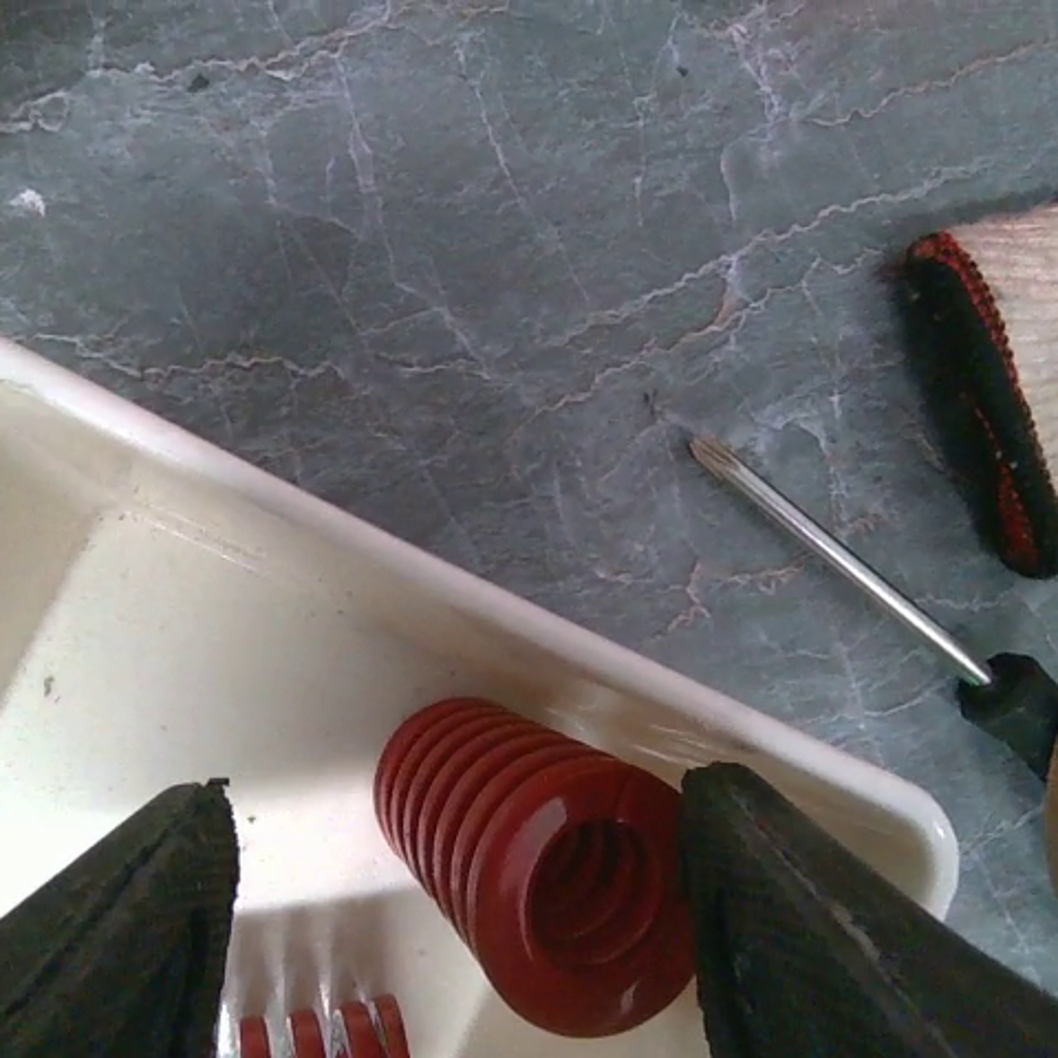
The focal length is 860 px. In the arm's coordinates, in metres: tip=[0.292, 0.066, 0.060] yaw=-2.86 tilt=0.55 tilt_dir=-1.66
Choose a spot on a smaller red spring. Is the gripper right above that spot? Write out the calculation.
Smaller red spring: at (355, 1019)
Going straight down, the gripper lands at: (406, 778)
Gap right in the image: about -0.004 m
Gap up in the image: about -0.044 m
Image right, in the arm's axes = (cos(yaw), sin(yaw)) = (cos(-2.86), sin(-2.86)) = (-0.961, -0.278)
Image up, in the arm's axes = (-sin(yaw), cos(yaw)) = (0.278, -0.961)
Move = gap right * image right + gap up * image up = -0.004 * (-0.961, -0.278) + (-0.044) * (0.278, -0.961) = (-0.008, 0.043) m
Target = tip + move = (0.292, 0.066) + (-0.008, 0.043) = (0.284, 0.109) m
Distance to move = sqrt((-0.008)^2 + 0.043^2) = 0.044 m
Lined up (within 0.02 m)? 0.044 >= 0.02, so no
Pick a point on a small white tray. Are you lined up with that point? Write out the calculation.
Small white tray: at (23, 611)
Going straight down, the gripper lands at: (406, 778)
Gap right in the image: about -0.053 m
Gap up in the image: about 0.023 m
Image right, in the arm's axes = (cos(yaw), sin(yaw)) = (cos(-2.86), sin(-2.86)) = (-0.961, -0.278)
Image up, in the arm's axes = (-sin(yaw), cos(yaw)) = (0.278, -0.961)
Move = gap right * image right + gap up * image up = -0.053 * (-0.961, -0.278) + 0.023 * (0.278, -0.961) = (0.057, -0.007) m
Target = tip + move = (0.292, 0.066) + (0.057, -0.007) = (0.349, 0.059) m
Distance to move = sqrt(0.057^2 + (-0.007)^2) = 0.057 m
Lined up (within 0.02 m)? 0.057 >= 0.02, so no
